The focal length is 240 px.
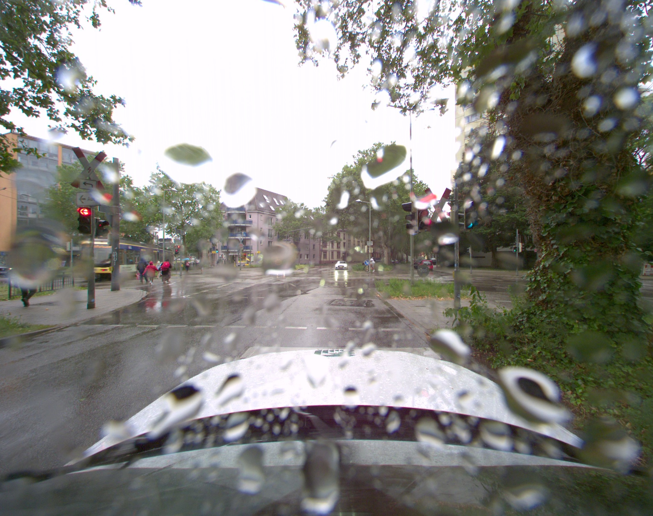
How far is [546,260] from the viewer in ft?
124

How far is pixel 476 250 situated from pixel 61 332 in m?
10.1

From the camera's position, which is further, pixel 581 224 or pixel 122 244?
pixel 581 224

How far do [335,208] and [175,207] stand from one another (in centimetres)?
2295

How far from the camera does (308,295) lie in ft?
31.8

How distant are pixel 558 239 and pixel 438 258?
21465 millimetres

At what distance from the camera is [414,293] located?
9.52m

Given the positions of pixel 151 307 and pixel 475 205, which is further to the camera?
pixel 151 307

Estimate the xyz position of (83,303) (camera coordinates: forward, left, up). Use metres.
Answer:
(8.73, 8.84, -1.65)

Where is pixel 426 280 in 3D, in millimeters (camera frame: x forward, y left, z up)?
(11812, -4619, -1125)

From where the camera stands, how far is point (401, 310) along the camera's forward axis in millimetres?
7076

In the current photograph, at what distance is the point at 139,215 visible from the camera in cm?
3143

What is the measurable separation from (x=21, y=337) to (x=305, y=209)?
52427 millimetres

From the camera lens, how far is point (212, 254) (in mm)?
64315

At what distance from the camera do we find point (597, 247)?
32972 millimetres

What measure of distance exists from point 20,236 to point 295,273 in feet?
164

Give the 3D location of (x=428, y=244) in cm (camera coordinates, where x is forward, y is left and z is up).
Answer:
(708, -284, 35)

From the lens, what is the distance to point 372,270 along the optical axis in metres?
27.2

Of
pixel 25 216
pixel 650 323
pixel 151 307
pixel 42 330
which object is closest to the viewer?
pixel 42 330

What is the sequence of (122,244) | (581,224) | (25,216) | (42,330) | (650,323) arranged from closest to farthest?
1. (42,330)
2. (650,323)
3. (122,244)
4. (581,224)
5. (25,216)

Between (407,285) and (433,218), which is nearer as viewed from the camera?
(433,218)

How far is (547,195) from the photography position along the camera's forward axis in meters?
27.7

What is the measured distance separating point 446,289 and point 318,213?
189 ft
